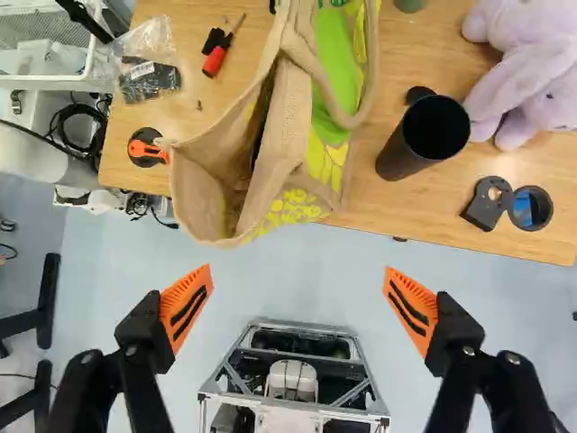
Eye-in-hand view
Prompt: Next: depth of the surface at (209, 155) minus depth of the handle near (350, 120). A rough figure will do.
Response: -15 cm

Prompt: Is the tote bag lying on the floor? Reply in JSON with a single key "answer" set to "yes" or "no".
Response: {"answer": "no"}

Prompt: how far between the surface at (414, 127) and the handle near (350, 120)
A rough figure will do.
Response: 11 cm

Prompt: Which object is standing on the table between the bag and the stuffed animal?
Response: A black cup-like container stands between the bag and the stuffed animal.

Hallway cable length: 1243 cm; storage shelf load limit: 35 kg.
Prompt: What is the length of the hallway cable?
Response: 1243 cm

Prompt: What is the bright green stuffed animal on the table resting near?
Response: The stuffed animal is light purple, not bright green, and it is near the dark cup-like container.

